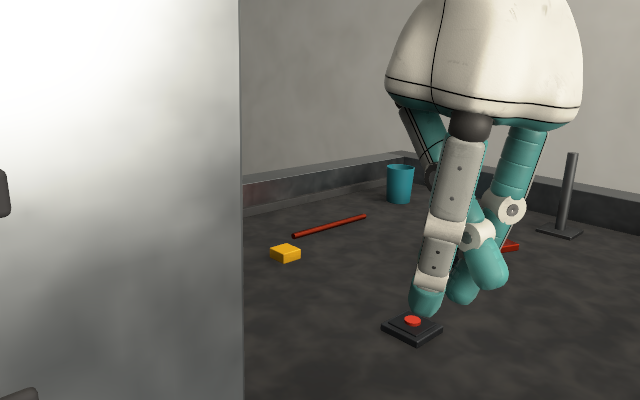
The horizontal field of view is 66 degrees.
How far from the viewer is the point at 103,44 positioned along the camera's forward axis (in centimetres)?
12.5

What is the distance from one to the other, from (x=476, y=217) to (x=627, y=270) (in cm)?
72.2

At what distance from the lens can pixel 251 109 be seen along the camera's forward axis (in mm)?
4249

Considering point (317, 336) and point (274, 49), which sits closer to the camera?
point (317, 336)

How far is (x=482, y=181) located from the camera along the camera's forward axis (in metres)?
1.223

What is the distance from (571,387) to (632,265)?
0.438 metres

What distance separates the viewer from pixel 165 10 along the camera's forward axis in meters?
0.134

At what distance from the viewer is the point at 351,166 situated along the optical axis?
123.7 cm

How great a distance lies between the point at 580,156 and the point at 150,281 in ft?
8.581

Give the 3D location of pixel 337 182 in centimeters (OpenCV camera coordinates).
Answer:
(4.3, -4.3, 121.3)

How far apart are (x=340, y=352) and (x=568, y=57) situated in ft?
1.405

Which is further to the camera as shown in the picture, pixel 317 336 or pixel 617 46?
pixel 617 46

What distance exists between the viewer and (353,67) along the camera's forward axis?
3339mm

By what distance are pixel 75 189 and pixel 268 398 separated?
1.320 feet

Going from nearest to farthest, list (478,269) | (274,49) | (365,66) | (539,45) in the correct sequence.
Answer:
(539,45)
(478,269)
(365,66)
(274,49)

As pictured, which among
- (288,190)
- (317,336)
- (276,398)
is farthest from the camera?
(288,190)

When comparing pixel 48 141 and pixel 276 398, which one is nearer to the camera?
pixel 48 141

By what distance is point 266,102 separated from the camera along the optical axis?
4.083 m

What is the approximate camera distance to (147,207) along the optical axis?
143 mm

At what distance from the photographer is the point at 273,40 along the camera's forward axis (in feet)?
12.763

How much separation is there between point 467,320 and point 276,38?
3.566 m

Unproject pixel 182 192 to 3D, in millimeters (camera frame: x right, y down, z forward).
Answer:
(-42, -2, 150)

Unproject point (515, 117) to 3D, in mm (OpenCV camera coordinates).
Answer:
(85, -36, 212)
